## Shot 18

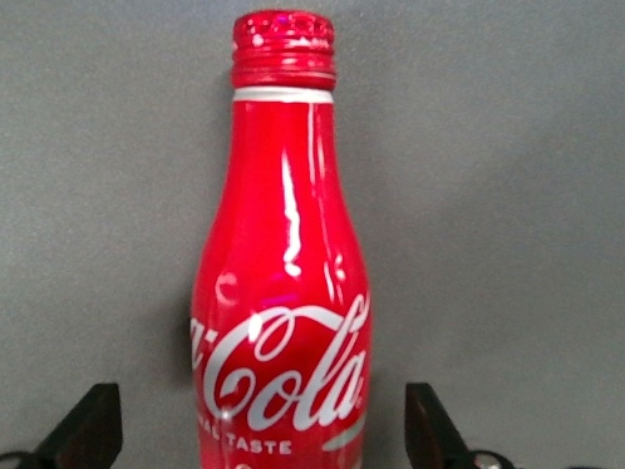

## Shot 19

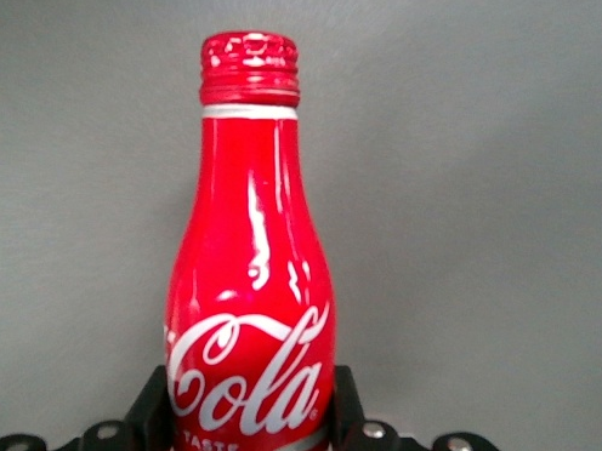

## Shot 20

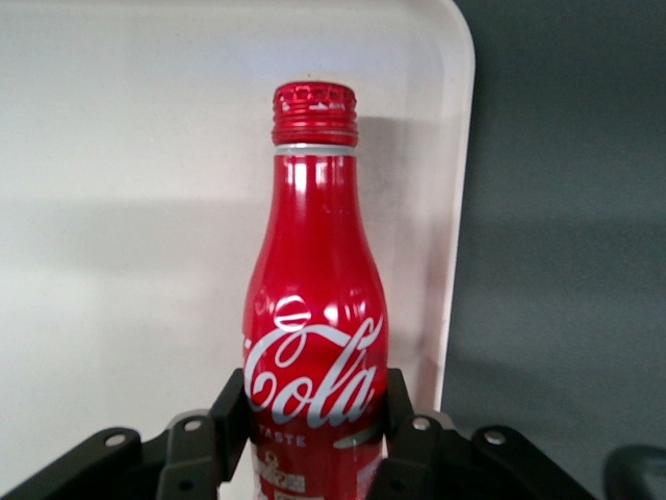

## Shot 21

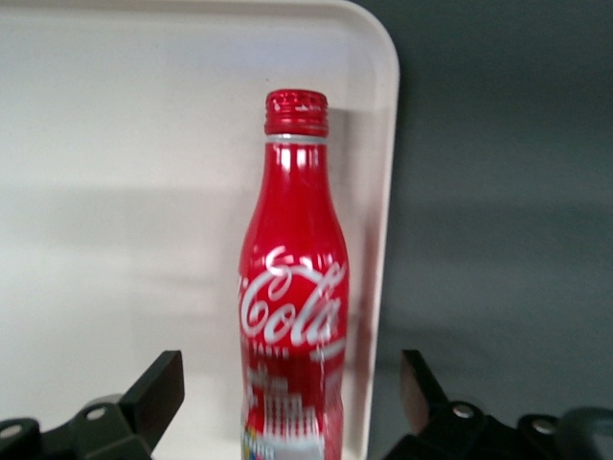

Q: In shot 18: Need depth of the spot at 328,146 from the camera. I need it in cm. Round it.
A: around 13 centimetres
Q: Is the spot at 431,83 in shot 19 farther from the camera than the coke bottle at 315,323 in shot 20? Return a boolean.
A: true
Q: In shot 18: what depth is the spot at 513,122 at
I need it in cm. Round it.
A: around 16 centimetres
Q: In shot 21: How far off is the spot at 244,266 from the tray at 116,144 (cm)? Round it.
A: around 10 centimetres
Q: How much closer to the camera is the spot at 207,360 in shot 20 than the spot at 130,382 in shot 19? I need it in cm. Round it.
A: 5 centimetres
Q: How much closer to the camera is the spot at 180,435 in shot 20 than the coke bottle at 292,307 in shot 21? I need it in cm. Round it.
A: 5 centimetres
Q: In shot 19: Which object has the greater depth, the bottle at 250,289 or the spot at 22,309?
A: the spot at 22,309
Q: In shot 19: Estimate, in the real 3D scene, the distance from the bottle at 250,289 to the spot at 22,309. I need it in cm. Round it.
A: around 18 centimetres
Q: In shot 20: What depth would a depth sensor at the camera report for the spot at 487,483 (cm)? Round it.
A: around 9 centimetres
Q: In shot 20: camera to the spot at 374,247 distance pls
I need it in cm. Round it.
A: around 18 centimetres
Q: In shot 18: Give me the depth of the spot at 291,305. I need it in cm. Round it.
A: around 12 centimetres
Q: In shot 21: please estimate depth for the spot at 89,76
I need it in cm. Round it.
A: around 19 centimetres
